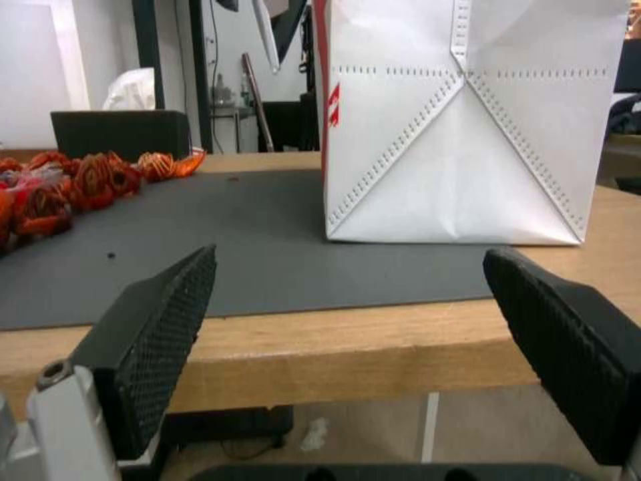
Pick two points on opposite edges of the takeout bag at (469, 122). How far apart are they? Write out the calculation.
Physical size: about 19.2 cm
Edges: (324, 122), (605, 122)
Size in the image = 605 - 324 = 281 px
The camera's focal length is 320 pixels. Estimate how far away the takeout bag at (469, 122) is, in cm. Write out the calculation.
Depth = focal length * physical size / size in the image = 320 * 19.2 / 281 = 21.9 cm
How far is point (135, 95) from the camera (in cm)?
68.4
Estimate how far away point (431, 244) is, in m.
0.250
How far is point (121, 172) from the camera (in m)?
0.412
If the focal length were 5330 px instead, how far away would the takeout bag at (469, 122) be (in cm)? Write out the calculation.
Depth = focal length * physical size / size in the image = 5330 * 19.2 / 281 = 364.2 cm
